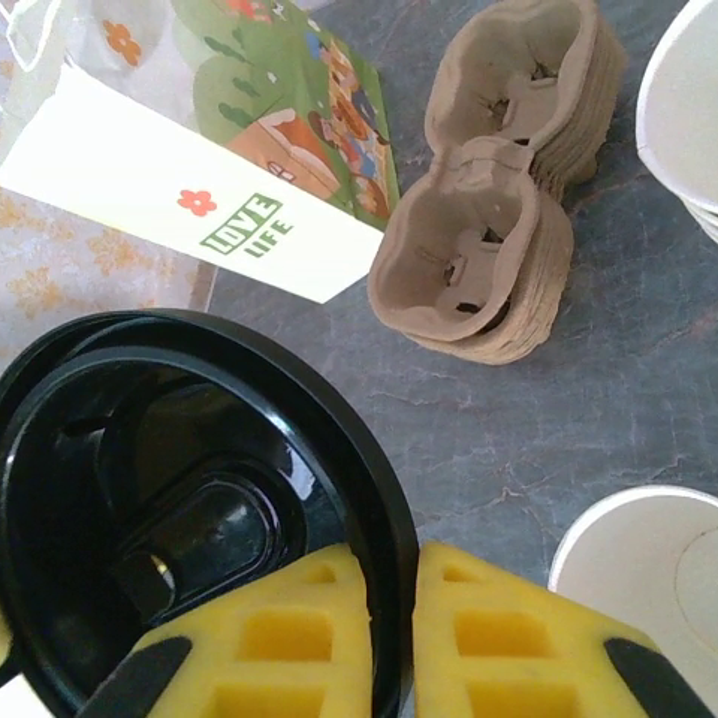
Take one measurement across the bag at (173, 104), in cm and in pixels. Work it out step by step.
True size: about 27.7 cm
Endpoints: (13, 46), (395, 185)
Size in the image = sqrt((395 - 13)^2 + (185 - 46)^2) = 407 px
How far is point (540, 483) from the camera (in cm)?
35.3
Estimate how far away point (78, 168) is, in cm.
35.1
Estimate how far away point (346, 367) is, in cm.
49.6
